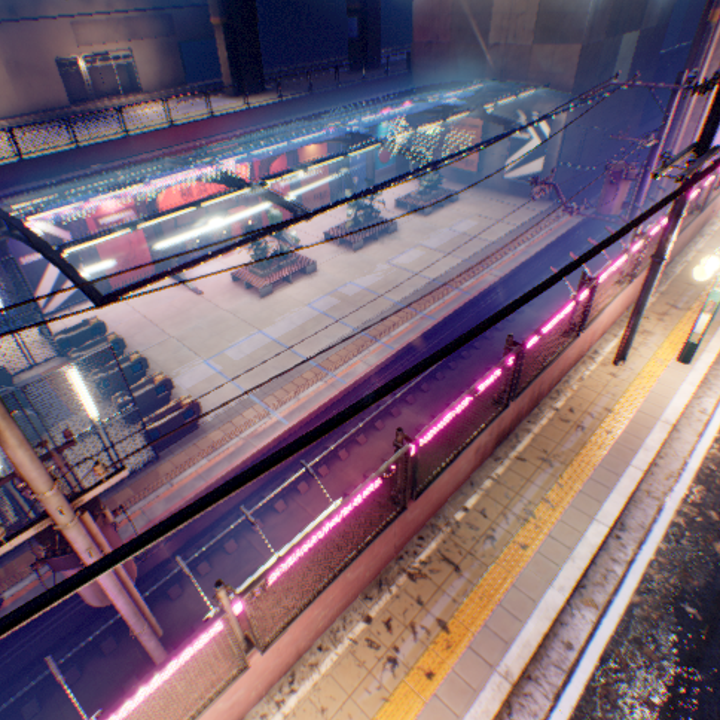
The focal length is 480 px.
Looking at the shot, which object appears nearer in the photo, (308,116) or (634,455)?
(634,455)

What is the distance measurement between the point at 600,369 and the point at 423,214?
24734 millimetres

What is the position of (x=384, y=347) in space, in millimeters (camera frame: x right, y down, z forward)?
(1017, -560, 20879)

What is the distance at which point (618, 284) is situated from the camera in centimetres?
978

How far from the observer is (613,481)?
7.78 metres

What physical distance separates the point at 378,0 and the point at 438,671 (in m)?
50.5

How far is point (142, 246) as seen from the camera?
25.5m

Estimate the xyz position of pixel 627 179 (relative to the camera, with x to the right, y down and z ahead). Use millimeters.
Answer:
(8861, -6039, 16376)

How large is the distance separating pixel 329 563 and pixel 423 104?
27.2m

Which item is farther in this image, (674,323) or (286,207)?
(286,207)

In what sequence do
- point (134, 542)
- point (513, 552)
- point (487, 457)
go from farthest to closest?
point (487, 457)
point (513, 552)
point (134, 542)

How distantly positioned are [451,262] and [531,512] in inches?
835

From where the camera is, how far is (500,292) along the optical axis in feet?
84.8

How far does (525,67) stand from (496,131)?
414 centimetres

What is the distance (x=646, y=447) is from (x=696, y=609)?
103 inches

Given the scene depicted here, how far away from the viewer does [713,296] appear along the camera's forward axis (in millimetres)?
9101

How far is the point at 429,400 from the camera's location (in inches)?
785

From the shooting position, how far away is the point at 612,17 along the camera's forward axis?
29578mm

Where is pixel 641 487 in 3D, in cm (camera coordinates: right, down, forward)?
(451, 205, 791)

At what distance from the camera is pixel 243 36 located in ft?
112

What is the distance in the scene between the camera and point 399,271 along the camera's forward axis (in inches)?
1034

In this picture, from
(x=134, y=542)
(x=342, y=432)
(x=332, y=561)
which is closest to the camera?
(x=134, y=542)

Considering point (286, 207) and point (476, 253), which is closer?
point (286, 207)
